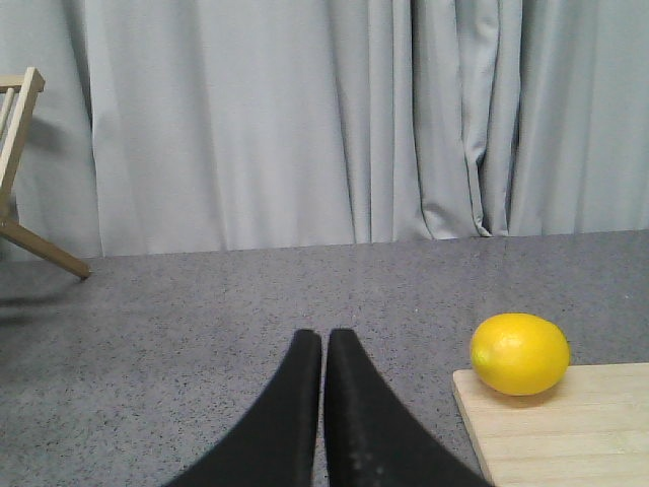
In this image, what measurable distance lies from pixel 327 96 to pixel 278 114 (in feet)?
0.236

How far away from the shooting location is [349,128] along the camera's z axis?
28.22 inches

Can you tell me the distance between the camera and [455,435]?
1.324 ft

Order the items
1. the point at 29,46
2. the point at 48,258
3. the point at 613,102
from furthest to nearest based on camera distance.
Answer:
the point at 613,102
the point at 29,46
the point at 48,258

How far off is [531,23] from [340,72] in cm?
25.6

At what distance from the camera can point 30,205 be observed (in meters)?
0.714

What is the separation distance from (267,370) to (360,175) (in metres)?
0.344

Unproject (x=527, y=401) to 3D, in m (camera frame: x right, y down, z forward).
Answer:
(0.165, 0.144, 0.409)

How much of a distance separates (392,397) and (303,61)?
62.9cm

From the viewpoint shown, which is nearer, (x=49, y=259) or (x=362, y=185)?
(x=49, y=259)

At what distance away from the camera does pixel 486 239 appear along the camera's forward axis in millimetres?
753

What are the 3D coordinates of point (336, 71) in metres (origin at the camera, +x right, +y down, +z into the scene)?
(0.015, -0.208, 0.686)

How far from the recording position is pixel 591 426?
0.382m

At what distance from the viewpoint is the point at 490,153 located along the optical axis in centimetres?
70.1

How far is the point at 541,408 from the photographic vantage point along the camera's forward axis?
40.2 centimetres

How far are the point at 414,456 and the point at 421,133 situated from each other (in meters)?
0.668

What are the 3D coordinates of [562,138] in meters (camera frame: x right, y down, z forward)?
(0.342, -0.122, 0.727)

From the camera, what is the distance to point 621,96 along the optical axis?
2.345 feet

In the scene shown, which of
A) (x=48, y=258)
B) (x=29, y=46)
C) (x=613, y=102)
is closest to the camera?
(x=48, y=258)

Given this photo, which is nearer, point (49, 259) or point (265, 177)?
point (49, 259)

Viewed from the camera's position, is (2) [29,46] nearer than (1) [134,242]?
Yes

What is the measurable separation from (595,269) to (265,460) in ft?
2.272

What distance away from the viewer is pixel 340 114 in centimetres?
70.7
